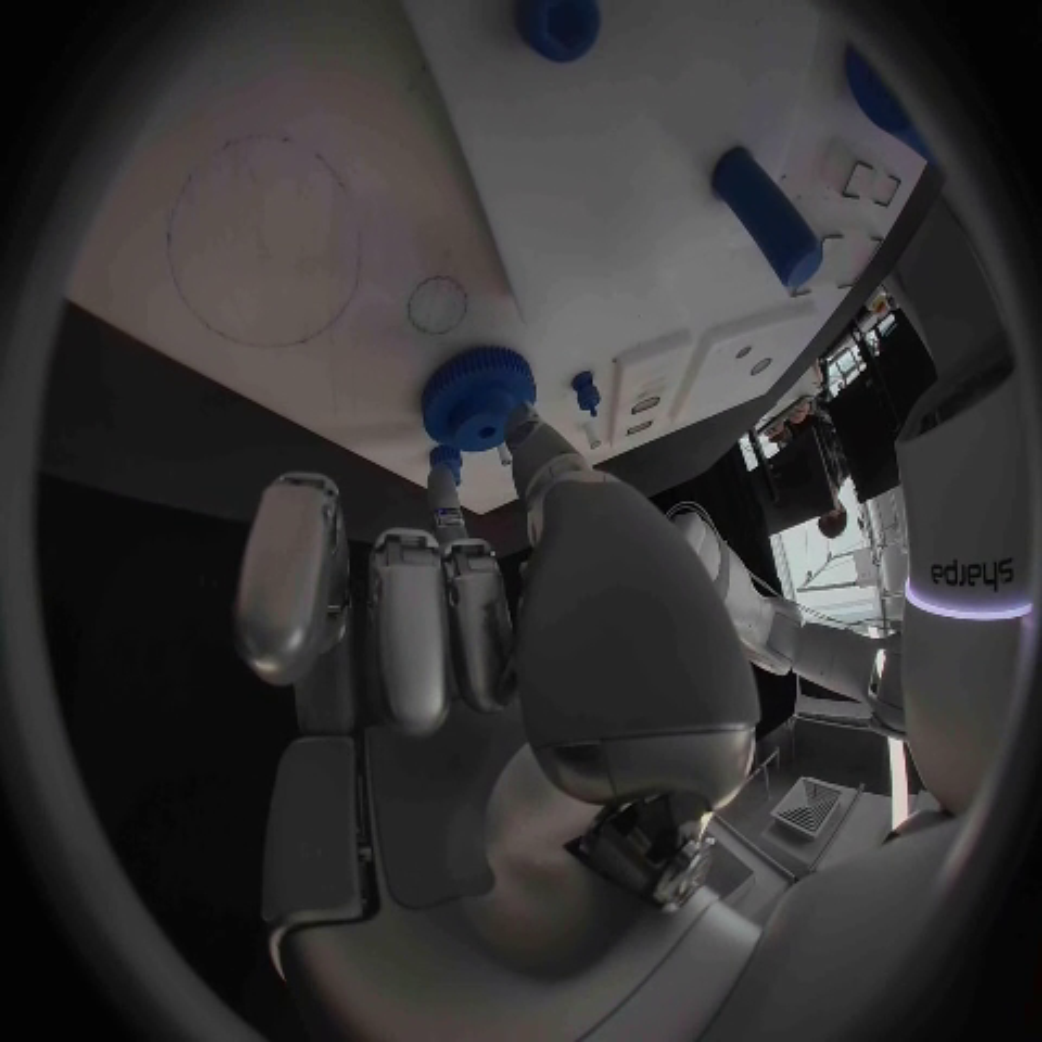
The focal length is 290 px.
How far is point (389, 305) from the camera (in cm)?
8.9
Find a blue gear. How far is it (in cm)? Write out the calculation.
Position in the image: (467, 402)
Edge pixels: (441, 443), (511, 352)
Apparent size = √((511 − 441)² + (443 − 352)²) = 115 px
Physical size ≈ 5.3 cm
Depth = focal length × physical size / apparent size = 290 × 5.3 / 115 = 13.4 cm
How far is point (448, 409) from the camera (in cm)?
13.5
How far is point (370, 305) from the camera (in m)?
0.086
